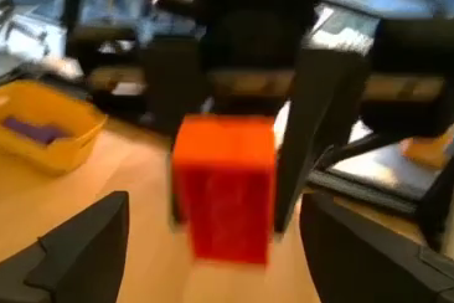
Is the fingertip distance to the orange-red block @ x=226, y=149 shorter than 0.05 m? Yes
